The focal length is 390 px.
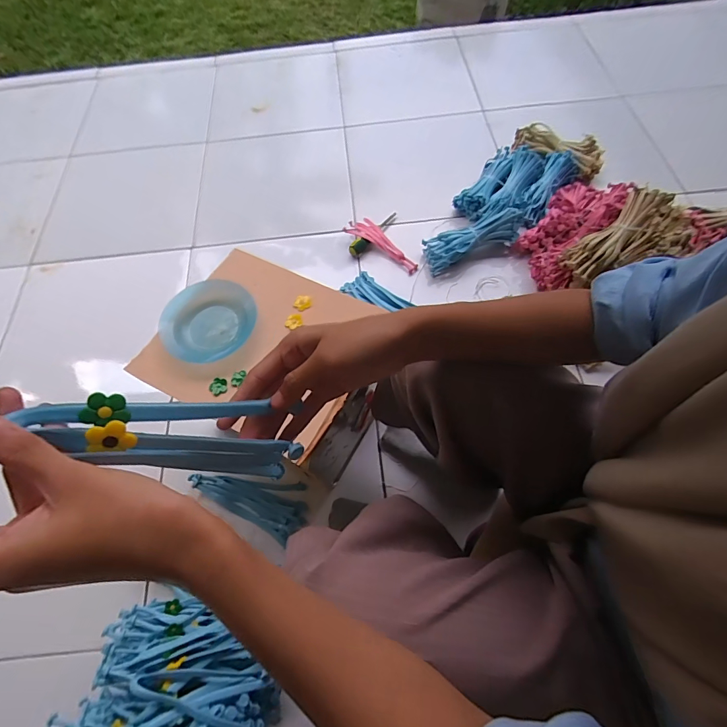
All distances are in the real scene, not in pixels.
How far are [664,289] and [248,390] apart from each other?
1.015ft

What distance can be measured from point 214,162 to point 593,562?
1297 millimetres

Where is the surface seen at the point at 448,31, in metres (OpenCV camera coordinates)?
(0.256, -0.996, 1.182)

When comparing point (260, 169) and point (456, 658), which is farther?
point (260, 169)

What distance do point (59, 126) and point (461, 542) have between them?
5.903 ft

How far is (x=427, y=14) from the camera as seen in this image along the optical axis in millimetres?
1397

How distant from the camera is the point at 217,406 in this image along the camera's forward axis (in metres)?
0.257

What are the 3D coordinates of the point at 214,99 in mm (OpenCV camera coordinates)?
(-492, -872, 1305)

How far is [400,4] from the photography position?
1760 millimetres

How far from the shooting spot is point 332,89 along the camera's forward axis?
131.2 centimetres

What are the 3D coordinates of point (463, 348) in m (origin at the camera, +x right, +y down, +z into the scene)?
(0.081, -0.012, 0.320)

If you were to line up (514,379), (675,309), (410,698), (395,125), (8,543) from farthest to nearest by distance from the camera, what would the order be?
(395,125), (514,379), (675,309), (410,698), (8,543)

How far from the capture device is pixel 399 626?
0.262 metres

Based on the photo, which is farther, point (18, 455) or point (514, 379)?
point (514, 379)

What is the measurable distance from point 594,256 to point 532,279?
157mm

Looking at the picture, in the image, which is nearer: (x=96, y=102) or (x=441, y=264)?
(x=441, y=264)

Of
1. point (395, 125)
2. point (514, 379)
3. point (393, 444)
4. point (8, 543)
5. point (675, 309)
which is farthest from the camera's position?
point (395, 125)

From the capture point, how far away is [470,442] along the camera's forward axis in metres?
0.400

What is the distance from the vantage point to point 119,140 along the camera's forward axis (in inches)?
56.12

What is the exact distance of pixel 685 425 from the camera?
0.200m

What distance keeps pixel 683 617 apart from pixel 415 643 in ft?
0.511

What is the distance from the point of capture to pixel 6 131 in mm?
1360

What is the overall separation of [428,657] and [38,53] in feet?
8.143
